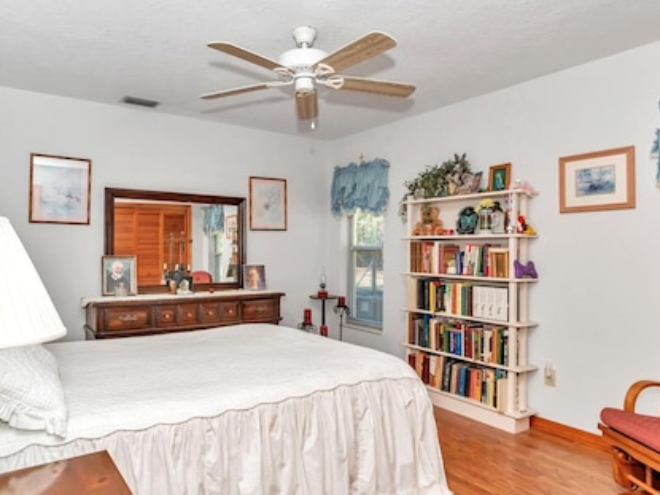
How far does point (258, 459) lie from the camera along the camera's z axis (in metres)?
2.00

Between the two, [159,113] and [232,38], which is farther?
[159,113]

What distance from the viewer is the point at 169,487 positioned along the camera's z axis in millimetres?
1802

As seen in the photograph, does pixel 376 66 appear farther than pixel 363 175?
No

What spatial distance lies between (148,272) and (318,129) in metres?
2.20

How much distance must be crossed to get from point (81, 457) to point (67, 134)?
10.5ft

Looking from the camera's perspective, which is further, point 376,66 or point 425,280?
point 425,280

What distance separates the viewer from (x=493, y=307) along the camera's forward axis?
378cm

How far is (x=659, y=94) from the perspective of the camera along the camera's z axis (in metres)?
3.10

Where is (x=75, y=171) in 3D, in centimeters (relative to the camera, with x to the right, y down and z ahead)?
(-211, -63, 387)

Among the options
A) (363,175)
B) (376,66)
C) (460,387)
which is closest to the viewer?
(376,66)

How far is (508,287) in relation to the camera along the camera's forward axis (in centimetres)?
373

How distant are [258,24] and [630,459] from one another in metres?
3.01

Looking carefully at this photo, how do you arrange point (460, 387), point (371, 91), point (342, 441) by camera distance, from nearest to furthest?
1. point (342, 441)
2. point (371, 91)
3. point (460, 387)

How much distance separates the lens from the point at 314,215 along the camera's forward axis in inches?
215

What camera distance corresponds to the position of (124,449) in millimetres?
1717

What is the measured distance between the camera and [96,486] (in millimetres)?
1274

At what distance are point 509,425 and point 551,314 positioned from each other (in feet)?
2.80

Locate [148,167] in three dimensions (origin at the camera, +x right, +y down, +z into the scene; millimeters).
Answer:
(-1636, -716, 4262)

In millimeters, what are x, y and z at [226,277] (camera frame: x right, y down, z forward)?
(-1017, 292, 4705)

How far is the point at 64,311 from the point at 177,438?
252cm

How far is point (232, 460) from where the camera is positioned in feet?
6.45

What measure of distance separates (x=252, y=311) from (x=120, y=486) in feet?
10.3
